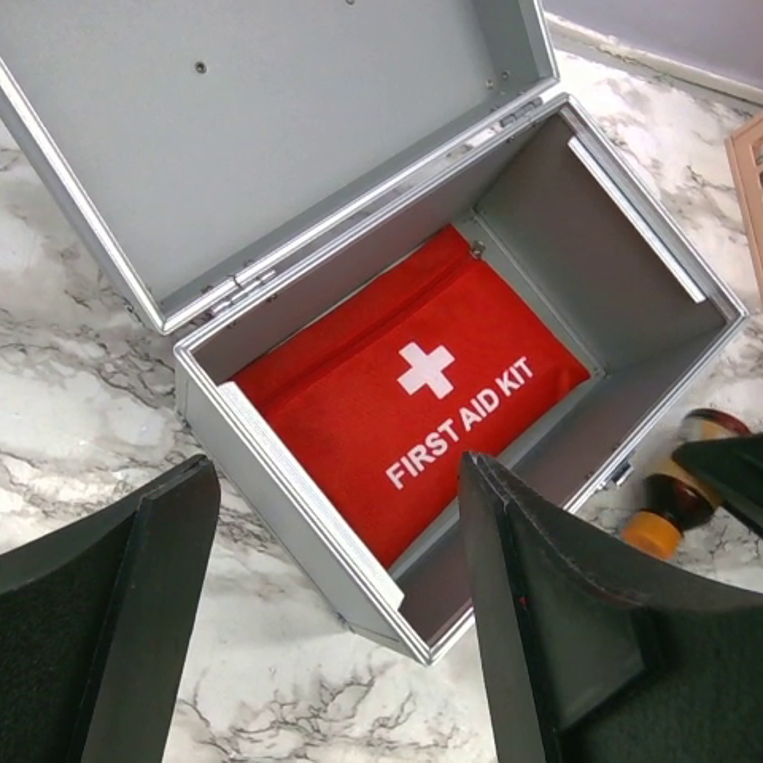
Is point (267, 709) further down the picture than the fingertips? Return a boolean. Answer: True
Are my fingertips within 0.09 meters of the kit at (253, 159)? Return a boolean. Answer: False
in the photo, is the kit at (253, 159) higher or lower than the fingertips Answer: Higher
